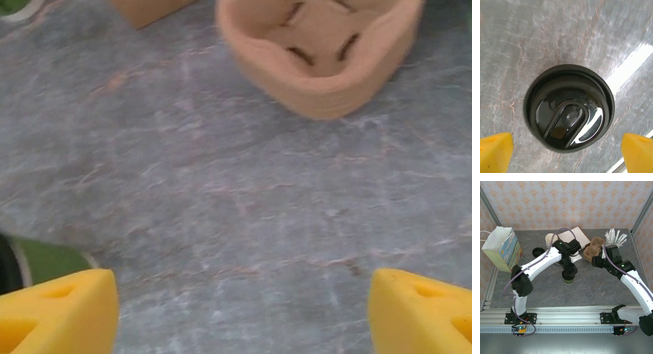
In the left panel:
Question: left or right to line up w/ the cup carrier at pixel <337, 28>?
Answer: right

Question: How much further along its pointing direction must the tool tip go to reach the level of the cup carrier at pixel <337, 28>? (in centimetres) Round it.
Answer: 21

